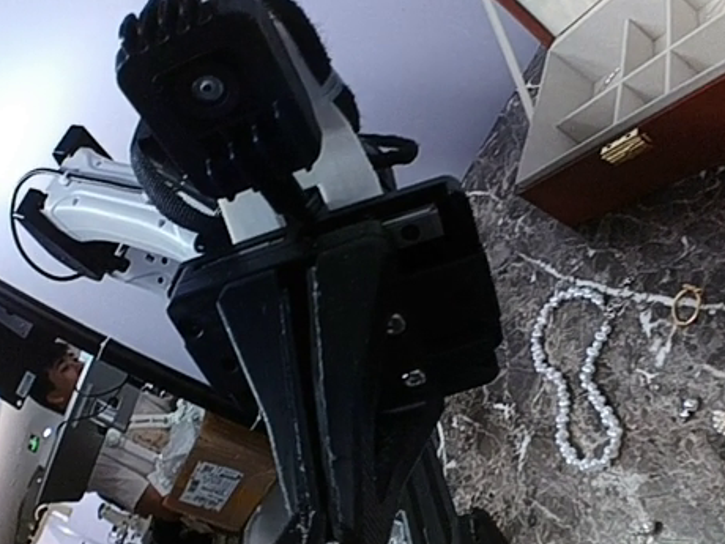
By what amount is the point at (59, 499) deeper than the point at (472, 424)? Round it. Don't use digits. twenty inches
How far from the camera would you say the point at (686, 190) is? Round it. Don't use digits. twelve inches
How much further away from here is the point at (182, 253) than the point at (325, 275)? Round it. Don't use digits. seven inches
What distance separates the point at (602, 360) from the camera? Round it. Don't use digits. thirteen inches
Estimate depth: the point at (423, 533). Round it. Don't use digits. sixteen inches
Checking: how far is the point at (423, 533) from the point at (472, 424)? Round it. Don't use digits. four inches
